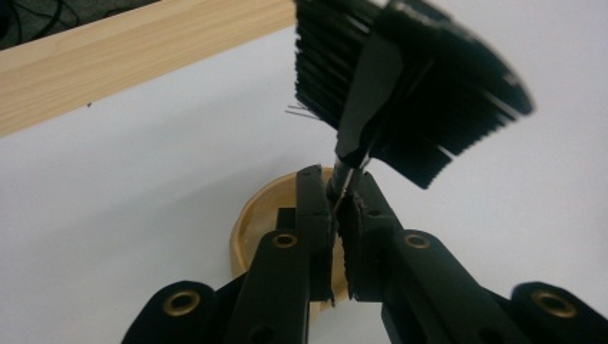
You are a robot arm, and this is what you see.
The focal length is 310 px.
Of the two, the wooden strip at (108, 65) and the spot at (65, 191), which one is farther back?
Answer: Of the wooden strip at (108, 65) and the spot at (65, 191), the one sitting further away is the wooden strip at (108, 65).
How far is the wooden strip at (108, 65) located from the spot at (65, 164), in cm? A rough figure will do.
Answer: The 3D distance between the wooden strip at (108, 65) and the spot at (65, 164) comes to 11 centimeters.
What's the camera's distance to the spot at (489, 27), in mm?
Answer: The z-distance from the camera to the spot at (489, 27) is 318 millimeters.
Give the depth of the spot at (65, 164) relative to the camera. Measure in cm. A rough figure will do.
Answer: In camera coordinates, the spot at (65, 164) has a depth of 23 centimeters.
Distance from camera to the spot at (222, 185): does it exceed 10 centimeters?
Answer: Yes
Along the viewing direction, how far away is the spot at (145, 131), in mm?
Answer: Seen from the camera, the spot at (145, 131) lies at a depth of 239 millimeters.
